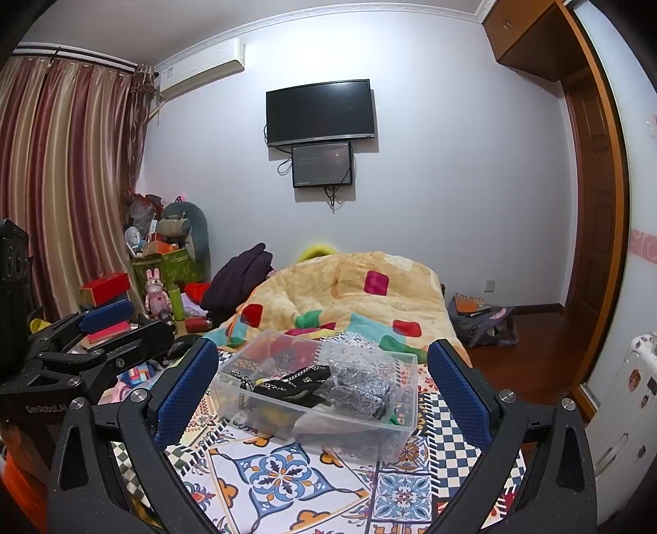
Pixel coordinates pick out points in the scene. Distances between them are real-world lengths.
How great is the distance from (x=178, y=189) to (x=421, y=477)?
2289 mm

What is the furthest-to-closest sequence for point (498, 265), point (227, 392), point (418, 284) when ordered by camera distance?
point (498, 265), point (418, 284), point (227, 392)

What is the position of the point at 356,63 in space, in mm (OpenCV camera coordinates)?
(243, -1459, 1318)

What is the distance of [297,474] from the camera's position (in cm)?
21.9

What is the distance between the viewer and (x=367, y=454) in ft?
0.773

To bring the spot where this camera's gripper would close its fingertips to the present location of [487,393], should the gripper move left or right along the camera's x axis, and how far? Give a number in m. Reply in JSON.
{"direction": "right", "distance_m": 0.056}

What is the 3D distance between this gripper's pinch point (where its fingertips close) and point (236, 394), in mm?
203

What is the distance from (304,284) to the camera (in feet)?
3.084

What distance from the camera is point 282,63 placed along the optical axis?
1.397m

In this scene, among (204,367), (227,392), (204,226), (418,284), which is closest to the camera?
(204,367)

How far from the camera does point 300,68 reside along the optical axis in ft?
4.575

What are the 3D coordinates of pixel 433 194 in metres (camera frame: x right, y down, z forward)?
(0.740, -0.517, 1.509)

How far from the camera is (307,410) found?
9.49 inches

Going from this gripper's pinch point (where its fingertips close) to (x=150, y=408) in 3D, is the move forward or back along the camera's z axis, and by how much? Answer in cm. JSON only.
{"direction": "back", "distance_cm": 7.3}

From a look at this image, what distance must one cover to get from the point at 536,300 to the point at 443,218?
114.2 cm

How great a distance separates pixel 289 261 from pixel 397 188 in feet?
2.989

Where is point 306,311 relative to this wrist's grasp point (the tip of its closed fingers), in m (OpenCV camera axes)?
(-0.052, 0.094, 0.713)

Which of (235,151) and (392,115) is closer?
(392,115)

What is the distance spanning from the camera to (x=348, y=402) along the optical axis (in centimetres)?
24.4

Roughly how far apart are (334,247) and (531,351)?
1.553 m

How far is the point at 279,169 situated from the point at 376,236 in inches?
32.14

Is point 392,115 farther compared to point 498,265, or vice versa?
point 498,265

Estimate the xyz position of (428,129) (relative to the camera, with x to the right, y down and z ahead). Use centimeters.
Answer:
(70.6, -94.7, 138.2)

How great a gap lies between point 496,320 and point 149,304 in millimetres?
1910

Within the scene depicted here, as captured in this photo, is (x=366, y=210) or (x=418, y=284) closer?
(x=418, y=284)

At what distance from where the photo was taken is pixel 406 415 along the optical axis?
257mm

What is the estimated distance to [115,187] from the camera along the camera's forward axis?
1438 mm
